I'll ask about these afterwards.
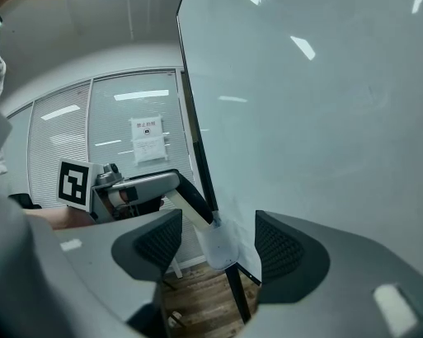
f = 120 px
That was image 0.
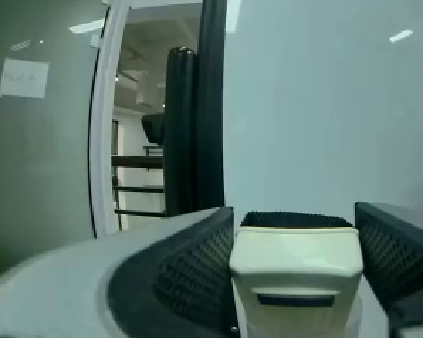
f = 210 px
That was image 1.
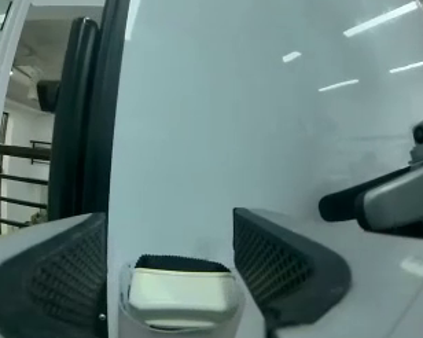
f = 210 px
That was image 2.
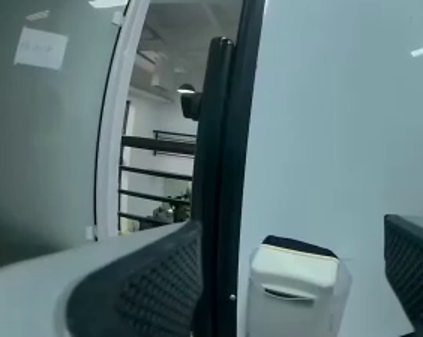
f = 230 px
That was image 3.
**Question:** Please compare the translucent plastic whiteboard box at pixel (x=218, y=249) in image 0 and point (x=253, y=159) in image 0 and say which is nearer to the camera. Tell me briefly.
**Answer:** That's point (x=253, y=159) in image 0.

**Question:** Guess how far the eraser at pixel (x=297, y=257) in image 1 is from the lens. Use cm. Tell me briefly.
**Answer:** About 7.5 centimeters from the camera.

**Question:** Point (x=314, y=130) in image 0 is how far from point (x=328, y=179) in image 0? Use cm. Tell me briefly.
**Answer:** That's roughly 4.0 centimeters.

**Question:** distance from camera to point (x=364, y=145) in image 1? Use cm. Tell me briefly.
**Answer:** Close to 14.5 centimeters.

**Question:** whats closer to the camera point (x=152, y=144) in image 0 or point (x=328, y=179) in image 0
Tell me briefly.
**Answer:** Point (x=328, y=179) in image 0 is closest.

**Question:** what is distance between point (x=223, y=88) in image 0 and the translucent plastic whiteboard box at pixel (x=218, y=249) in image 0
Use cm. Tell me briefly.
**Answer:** Best guess: 27.2 centimeters.

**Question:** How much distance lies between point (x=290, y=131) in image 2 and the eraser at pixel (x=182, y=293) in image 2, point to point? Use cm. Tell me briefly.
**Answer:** Roughly 16.0 centimeters.

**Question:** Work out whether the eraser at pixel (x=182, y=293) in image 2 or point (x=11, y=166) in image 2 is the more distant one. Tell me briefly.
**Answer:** Point (x=11, y=166) in image 2 sits farther back.

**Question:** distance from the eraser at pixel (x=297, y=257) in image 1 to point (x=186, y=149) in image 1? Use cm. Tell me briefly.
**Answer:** approx 9.9 centimeters

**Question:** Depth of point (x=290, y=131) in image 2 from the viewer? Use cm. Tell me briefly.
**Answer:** The camera is 19.4 centimeters from point (x=290, y=131) in image 2.

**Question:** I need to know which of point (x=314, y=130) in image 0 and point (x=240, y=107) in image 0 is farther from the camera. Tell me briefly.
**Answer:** That would be point (x=240, y=107) in image 0.

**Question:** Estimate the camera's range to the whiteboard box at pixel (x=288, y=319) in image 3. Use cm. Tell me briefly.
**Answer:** 12.9 centimeters from the camera.

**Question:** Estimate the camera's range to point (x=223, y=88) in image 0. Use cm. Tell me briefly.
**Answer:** About 16.5 centimeters.

